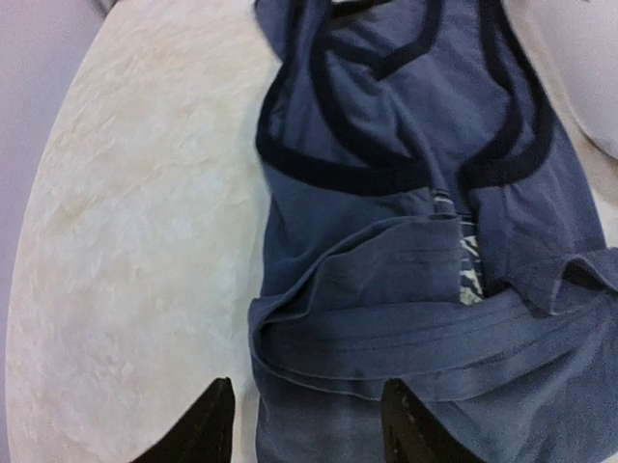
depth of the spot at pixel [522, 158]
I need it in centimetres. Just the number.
18.8
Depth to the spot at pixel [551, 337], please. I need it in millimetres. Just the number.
152
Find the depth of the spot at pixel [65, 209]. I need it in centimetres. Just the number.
23.4
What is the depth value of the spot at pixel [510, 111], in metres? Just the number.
0.209
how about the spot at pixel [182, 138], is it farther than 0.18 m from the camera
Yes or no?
yes
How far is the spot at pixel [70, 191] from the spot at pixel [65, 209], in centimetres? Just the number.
1.7
